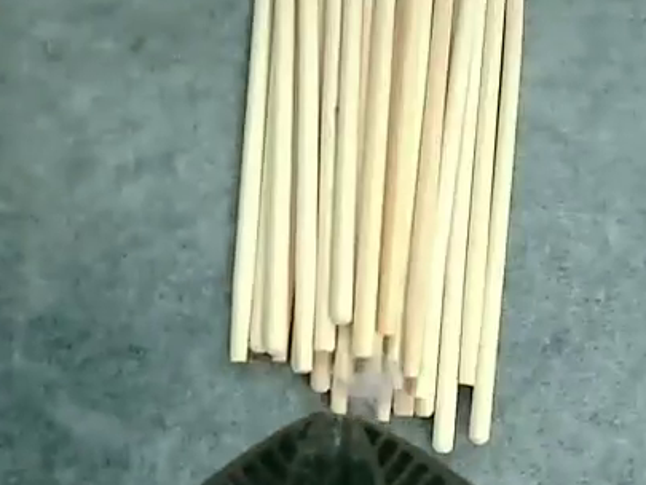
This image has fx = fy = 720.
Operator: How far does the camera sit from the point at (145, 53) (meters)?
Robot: 0.221 meters
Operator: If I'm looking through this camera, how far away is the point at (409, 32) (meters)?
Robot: 0.211 meters
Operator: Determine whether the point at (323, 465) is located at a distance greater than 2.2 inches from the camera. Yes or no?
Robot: yes
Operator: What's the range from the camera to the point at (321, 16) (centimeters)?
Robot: 21.7 centimeters
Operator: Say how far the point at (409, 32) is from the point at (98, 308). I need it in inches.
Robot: 4.6 inches
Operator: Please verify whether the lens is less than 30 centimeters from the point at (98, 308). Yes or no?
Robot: yes
